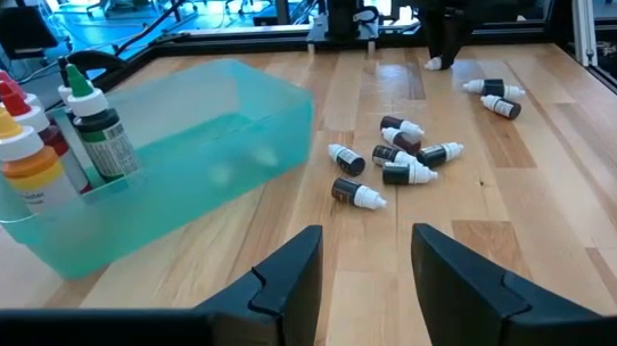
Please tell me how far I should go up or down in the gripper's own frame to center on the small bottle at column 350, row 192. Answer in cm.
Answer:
Down: 6.2 cm
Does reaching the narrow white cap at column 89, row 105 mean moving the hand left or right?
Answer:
Left
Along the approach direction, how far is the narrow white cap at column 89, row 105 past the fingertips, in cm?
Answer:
21.1 cm
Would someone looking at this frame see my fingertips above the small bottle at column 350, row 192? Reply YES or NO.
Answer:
NO
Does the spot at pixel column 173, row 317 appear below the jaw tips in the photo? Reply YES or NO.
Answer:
YES
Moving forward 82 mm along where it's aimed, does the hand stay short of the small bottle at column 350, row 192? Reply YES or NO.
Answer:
YES
